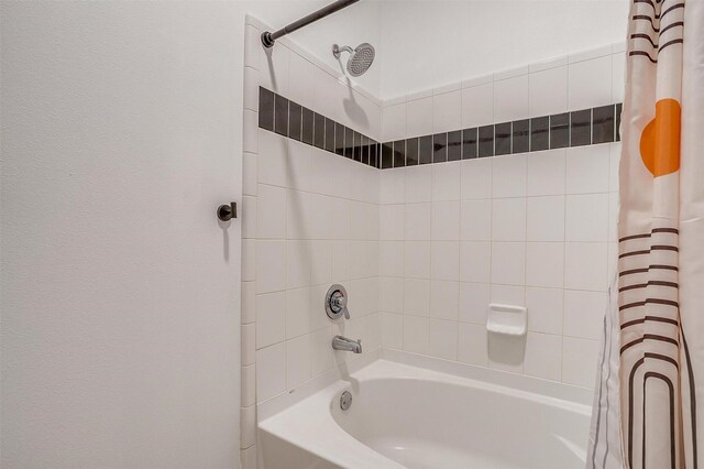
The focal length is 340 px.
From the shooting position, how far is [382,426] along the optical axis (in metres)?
1.60

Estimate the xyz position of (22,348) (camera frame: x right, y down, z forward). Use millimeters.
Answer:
(-658, 228, 687)

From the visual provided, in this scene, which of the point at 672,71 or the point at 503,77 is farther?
the point at 503,77

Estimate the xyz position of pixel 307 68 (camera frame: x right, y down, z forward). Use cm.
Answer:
(-18, -67, 139)

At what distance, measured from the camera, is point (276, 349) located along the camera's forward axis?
4.09 feet

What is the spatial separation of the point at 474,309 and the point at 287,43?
1361 mm

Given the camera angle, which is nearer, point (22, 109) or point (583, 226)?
point (22, 109)

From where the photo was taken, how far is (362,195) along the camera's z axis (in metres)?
1.72

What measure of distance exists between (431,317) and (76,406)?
137cm

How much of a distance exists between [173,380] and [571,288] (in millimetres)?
1451

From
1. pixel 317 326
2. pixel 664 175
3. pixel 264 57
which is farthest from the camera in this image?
pixel 317 326

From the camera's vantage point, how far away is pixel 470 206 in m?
1.59

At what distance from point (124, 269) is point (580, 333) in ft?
5.18

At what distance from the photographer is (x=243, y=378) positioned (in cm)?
113

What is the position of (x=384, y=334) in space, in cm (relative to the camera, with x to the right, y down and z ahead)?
(17, 53, 184)

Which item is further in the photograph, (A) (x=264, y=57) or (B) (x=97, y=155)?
(A) (x=264, y=57)

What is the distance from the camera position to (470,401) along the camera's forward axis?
1.53 m

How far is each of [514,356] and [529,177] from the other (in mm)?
772

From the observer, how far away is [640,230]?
1.86ft

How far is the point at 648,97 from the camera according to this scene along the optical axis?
0.58 m

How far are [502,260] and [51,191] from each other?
153 centimetres

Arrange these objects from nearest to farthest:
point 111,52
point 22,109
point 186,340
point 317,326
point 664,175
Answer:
point 664,175
point 22,109
point 111,52
point 186,340
point 317,326

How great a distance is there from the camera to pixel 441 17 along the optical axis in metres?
1.72
